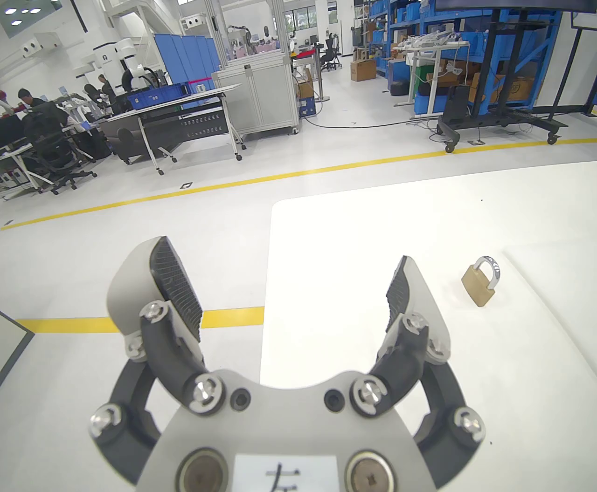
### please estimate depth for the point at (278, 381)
Estimated at 0.26 m.

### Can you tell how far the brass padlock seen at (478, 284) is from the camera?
Maybe 0.27 m.

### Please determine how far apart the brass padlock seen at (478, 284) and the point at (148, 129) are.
~3.24 m

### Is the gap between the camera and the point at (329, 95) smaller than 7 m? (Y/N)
Y

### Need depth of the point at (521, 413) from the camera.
0.19 m.

